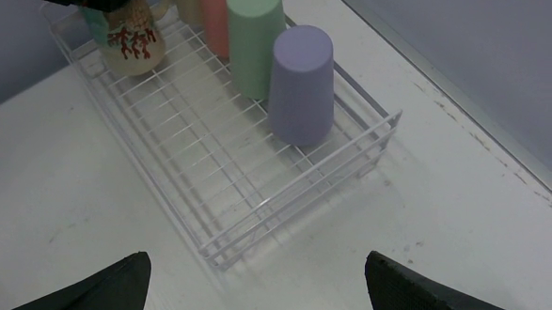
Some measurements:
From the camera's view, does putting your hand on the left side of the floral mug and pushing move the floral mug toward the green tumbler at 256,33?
Yes
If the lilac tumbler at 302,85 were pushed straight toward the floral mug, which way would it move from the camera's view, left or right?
Left
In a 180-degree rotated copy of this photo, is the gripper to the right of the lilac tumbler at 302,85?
Yes
